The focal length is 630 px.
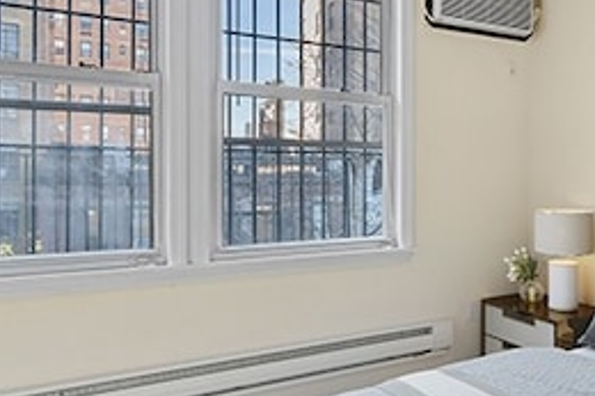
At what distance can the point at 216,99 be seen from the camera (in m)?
3.01

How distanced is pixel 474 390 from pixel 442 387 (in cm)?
10

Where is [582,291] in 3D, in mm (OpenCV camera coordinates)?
(1536, 515, 3152)

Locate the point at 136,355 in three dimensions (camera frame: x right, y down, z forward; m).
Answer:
(-0.63, 0.66, 2.92)

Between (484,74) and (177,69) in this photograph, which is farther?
(484,74)

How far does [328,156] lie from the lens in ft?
10.9

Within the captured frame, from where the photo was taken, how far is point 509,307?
3.22 meters

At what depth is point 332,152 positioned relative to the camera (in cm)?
332

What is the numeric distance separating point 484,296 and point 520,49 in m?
1.49

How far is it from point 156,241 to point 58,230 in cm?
37

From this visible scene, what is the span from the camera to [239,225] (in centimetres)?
317

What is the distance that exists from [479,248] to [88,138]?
204cm

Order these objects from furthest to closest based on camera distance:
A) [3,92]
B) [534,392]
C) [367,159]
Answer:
[367,159] > [3,92] > [534,392]

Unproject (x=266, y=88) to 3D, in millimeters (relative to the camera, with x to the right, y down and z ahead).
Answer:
(-115, -526, 3113)

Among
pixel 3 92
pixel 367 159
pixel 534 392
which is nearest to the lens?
pixel 534 392

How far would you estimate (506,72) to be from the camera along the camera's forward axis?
351cm

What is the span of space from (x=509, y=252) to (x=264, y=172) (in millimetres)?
1511

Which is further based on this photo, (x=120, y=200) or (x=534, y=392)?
(x=120, y=200)

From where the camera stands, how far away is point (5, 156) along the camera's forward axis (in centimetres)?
287

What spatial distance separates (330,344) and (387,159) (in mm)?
998

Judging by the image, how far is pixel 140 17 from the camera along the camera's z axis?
296 centimetres

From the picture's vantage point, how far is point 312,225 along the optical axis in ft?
10.9

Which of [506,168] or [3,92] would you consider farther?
[506,168]
